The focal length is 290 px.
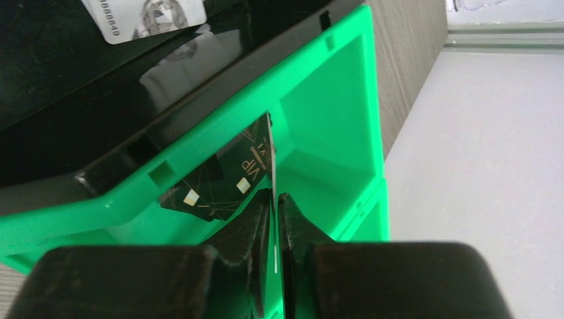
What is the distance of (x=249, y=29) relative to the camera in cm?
12.5

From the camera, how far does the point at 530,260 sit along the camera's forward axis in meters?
0.291

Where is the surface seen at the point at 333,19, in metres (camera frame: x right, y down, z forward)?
(0.024, -0.063, 0.125)

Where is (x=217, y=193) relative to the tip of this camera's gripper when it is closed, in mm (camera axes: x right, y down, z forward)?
(-39, 2, 48)

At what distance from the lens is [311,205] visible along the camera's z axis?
0.200 metres

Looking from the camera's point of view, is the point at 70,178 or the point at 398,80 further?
the point at 398,80

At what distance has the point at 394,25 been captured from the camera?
0.323m

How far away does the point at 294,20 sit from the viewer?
11.5 centimetres

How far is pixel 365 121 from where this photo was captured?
174 millimetres

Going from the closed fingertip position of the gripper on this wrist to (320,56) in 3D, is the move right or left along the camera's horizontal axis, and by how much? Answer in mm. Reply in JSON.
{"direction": "right", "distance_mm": 21}

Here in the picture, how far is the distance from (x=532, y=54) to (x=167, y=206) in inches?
19.64

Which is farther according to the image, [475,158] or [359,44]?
[475,158]

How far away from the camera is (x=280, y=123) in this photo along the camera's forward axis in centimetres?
22.5

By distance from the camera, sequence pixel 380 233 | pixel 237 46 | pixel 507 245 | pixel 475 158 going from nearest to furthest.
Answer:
1. pixel 237 46
2. pixel 380 233
3. pixel 507 245
4. pixel 475 158

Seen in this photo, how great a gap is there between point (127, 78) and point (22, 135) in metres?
0.043

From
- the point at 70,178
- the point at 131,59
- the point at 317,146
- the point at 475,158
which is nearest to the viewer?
the point at 70,178

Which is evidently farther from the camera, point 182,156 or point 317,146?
point 317,146

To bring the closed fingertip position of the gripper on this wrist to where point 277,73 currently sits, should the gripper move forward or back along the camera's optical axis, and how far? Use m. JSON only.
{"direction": "back", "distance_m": 0.042}

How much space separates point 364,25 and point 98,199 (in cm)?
13.4

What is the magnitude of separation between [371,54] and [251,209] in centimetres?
10.3

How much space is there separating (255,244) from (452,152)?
15.14 inches

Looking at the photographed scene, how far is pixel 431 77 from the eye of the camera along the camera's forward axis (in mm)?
451

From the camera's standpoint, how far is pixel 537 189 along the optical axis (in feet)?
1.035

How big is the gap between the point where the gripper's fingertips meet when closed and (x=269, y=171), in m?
0.079

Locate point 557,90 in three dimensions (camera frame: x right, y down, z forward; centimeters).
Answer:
(34.5, -9.1, 35.3)

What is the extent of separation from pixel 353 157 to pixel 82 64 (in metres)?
0.163

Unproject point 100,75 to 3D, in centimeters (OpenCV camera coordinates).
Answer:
(-8.1, -4.0, 13.1)
